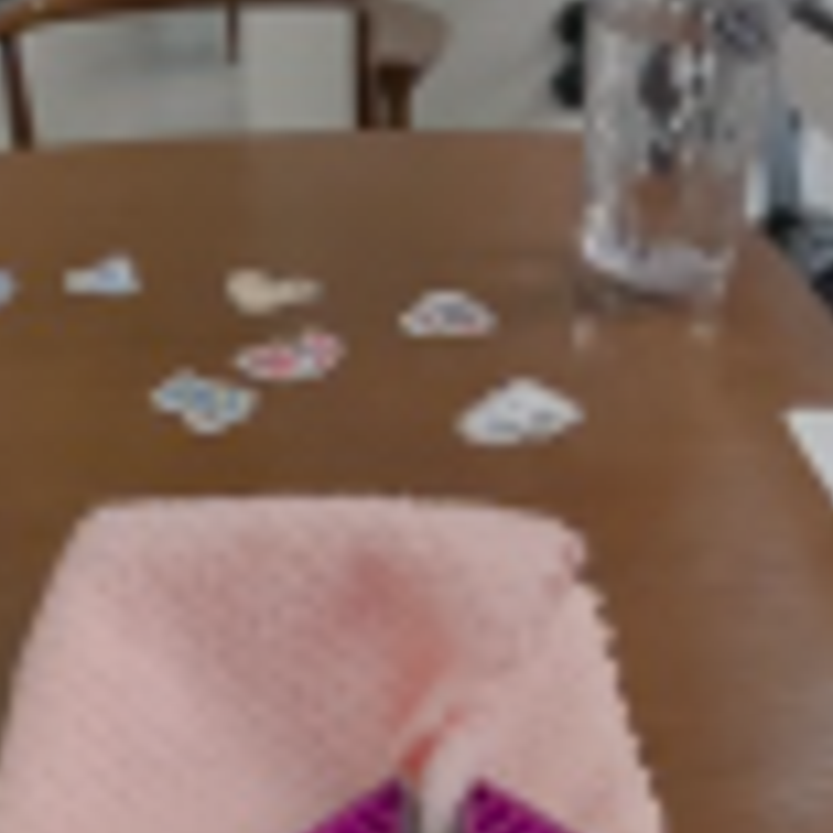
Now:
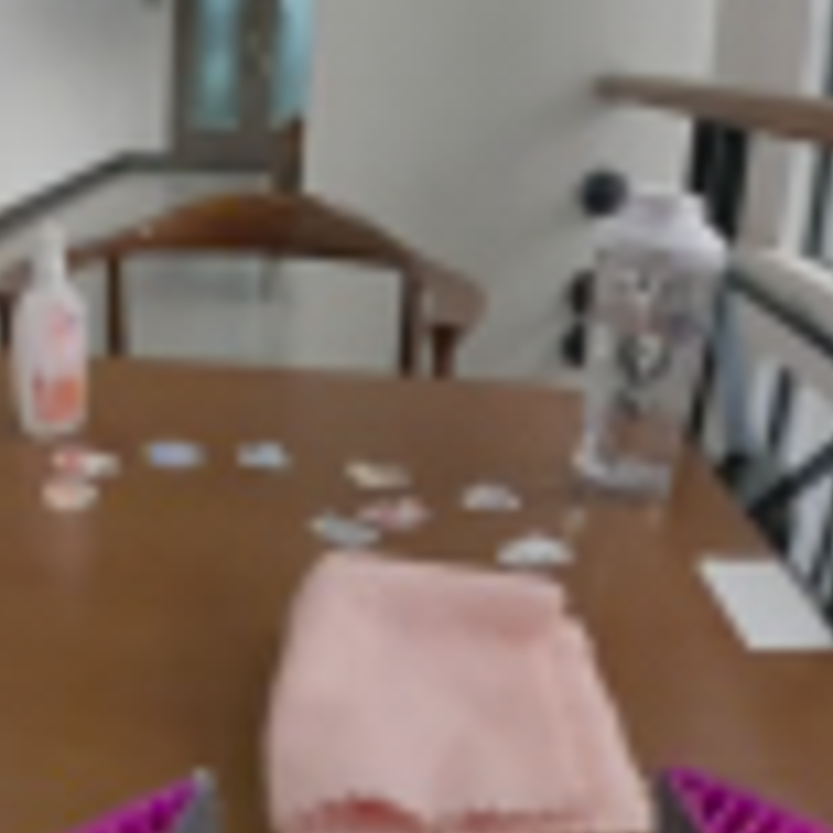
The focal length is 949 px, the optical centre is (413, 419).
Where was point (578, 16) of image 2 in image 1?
out of view
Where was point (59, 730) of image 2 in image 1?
out of view
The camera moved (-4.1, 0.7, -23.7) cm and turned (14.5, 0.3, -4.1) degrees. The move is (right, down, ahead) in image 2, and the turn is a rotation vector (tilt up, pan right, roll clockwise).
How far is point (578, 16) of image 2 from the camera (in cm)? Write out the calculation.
Match in image 1: out of view, so can't triangulate
Depth by eye ≈ 162.8 cm
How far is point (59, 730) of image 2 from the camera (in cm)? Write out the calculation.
Match in image 1: out of view, so can't triangulate
Depth by eye ≈ 37.9 cm
